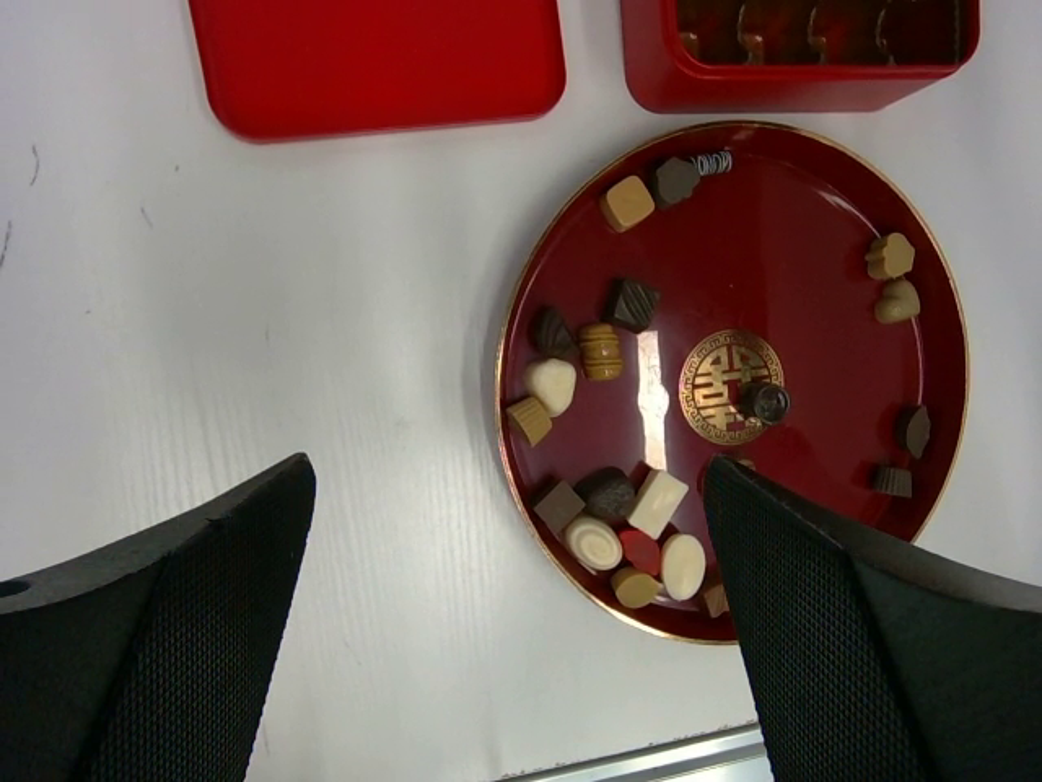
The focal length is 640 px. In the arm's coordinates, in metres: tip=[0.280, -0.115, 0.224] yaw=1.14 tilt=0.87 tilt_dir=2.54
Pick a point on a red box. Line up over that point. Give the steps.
Red box: at (668, 80)
Going straight down, the gripper lands at: (435, 418)
Gap right in the image ≈ 0.117 m
Gap up in the image ≈ 0.178 m
Image right, in the arm's axes = (cos(yaw), sin(yaw)) = (cos(1.14), sin(1.14)) = (0.418, 0.909)
Image up, in the arm's axes = (-sin(yaw), cos(yaw)) = (-0.909, 0.418)
Move = gap right · image right + gap up · image up = 0.117 · (0.418, 0.909) + 0.178 · (-0.909, 0.418) = (-0.113, 0.181) m
New position = tip + move = (0.280, -0.115) + (-0.113, 0.181) = (0.167, 0.066) m
Distance to move = √((-0.113)² + 0.181²) = 0.213 m
Lined up before the move (within 0.02 m)? 0.213 ≥ 0.02, so no
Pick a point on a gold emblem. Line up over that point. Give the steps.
Gold emblem: at (728, 359)
Going straight down, the gripper lands at: (435, 418)
Gap right in the image ≈ 0.176 m
Gap up in the image ≈ 0.034 m
Image right, in the arm's axes = (cos(yaw), sin(yaw)) = (cos(1.14), sin(1.14)) = (0.418, 0.909)
Image up, in the arm's axes = (-sin(yaw), cos(yaw)) = (-0.909, 0.418)
Move = gap right · image right + gap up · image up = 0.176 · (0.418, 0.909) + 0.034 · (-0.909, 0.418) = (0.043, 0.174) m
New position = tip + move = (0.280, -0.115) + (0.043, 0.174) = (0.323, 0.059) m
Distance to move = √(0.043² + 0.174²) = 0.179 m
Lined up before the move (within 0.02 m)? 0.179 ≥ 0.02, so no
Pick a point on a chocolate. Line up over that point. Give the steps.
Chocolate: at (630, 302)
Going straight down, the gripper lands at: (435, 418)
Gap right in the image ≈ 0.108 m
Gap up in the image ≈ 0.065 m
Image right, in the arm's axes = (cos(yaw), sin(yaw)) = (cos(1.14), sin(1.14)) = (0.418, 0.909)
Image up, in the arm's axes = (-sin(yaw), cos(yaw)) = (-0.909, 0.418)
Move = gap right · image right + gap up · image up = 0.108 · (0.418, 0.909) + 0.065 · (-0.909, 0.418) = (-0.014, 0.125) m
New position = tip + move = (0.280, -0.115) + (-0.014, 0.125) = (0.266, 0.010) m
Distance to move = √((-0.014)² + 0.125²) = 0.126 m
Lined up before the move (within 0.02 m)? 0.126 ≥ 0.02, so no
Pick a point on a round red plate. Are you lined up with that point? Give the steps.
Round red plate: at (757, 256)
Going straight down, the gripper lands at: (435, 418)
Gap right in the image ≈ 0.193 m
Gap up in the image ≈ 0.097 m
Image right, in the arm's axes = (cos(yaw), sin(yaw)) = (cos(1.14), sin(1.14)) = (0.418, 0.909)
Image up, in the arm's axes = (-sin(yaw), cos(yaw)) = (-0.909, 0.418)
Move = gap right · image right + gap up · image up = 0.193 · (0.418, 0.909) + 0.097 · (-0.909, 0.418) = (-0.007, 0.216) m
New position = tip + move = (0.280, -0.115) + (-0.007, 0.216) = (0.273, 0.101) m
Distance to move = √((-0.007)² + 0.216²) = 0.216 m
Lined up (within 0.02 m)? 0.216 ≥ 0.02, so no
